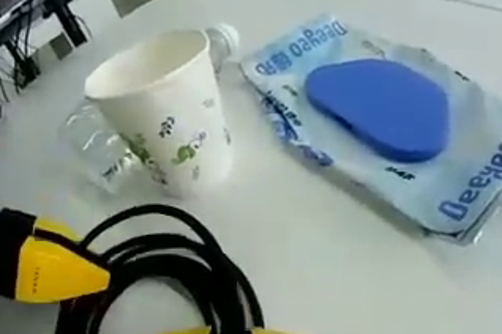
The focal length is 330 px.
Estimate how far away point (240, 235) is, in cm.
16.7
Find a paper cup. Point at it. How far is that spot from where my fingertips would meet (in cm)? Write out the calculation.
Where the fingertips would meet: at (254, 318), depth ≈ 12.8 cm
Paper cup: at (153, 90), depth ≈ 13.8 cm
Ahead = object depth - fingertip depth = 13.8 - 12.8 = 1.0 cm
Right of the fingertips ≈ -4.3 cm
Down from the fingertips ≈ -9.6 cm
Distance = sqrt(ahead^2 + right^2 + down^2) = sqrt(1.0^2 + (-4.3)^2 + (-9.6)^2) = 10.6 cm
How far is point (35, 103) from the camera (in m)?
0.446
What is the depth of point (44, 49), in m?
1.667
